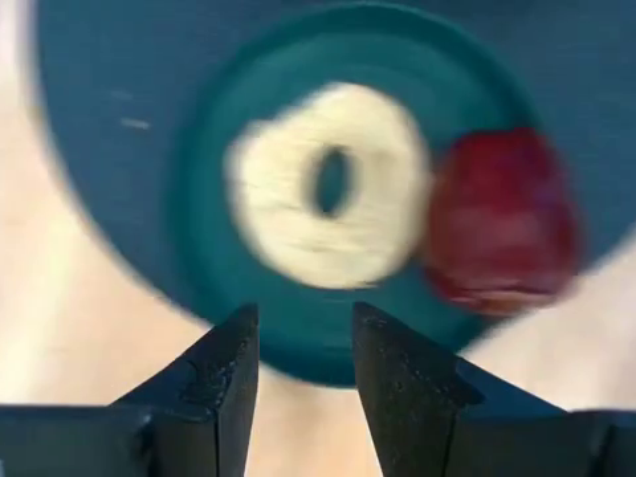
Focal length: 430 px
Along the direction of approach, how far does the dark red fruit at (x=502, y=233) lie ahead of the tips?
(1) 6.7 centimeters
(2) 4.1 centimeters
(1) 6.7 centimeters
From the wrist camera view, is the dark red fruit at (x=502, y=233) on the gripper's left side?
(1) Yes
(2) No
(2) No
